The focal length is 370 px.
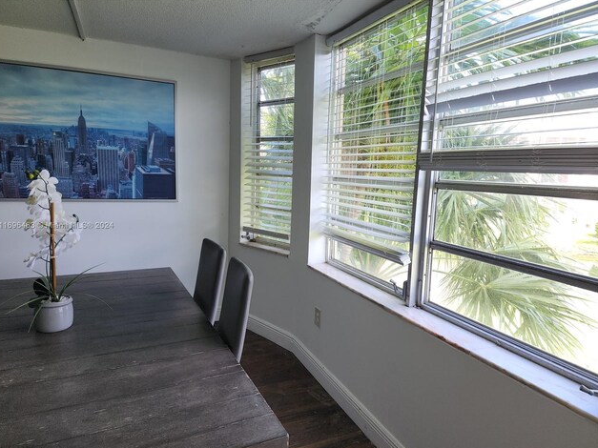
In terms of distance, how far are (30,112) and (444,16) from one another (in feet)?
8.62

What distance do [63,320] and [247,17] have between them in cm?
186

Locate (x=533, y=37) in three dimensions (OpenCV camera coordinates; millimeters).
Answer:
(788, -626, 1259)

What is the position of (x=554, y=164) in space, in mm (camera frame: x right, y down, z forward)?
(796, -185, 1165)

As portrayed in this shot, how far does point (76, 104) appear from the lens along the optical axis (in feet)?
8.66

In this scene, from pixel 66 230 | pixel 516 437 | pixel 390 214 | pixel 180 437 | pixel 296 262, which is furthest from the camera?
pixel 296 262

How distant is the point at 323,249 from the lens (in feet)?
8.47

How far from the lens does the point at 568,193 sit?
116 centimetres

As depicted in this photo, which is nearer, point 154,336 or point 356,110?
point 154,336

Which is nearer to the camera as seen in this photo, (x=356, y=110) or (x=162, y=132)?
(x=356, y=110)

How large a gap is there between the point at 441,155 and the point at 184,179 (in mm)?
2126

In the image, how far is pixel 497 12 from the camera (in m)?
1.36

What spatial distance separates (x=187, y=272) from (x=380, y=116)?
2.06 m

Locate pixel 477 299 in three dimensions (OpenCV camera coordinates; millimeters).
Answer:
(721, 307, 1507)

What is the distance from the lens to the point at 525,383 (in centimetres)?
117

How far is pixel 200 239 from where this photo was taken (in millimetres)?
3181

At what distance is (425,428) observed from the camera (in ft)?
5.17

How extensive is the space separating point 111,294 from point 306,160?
56.2 inches

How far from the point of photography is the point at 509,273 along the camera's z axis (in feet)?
4.52

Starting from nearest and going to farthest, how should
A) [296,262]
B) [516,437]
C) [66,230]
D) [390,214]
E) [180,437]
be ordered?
[180,437]
[516,437]
[66,230]
[390,214]
[296,262]

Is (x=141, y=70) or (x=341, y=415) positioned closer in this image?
(x=341, y=415)

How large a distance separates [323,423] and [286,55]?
2444mm

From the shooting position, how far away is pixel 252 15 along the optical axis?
7.08ft
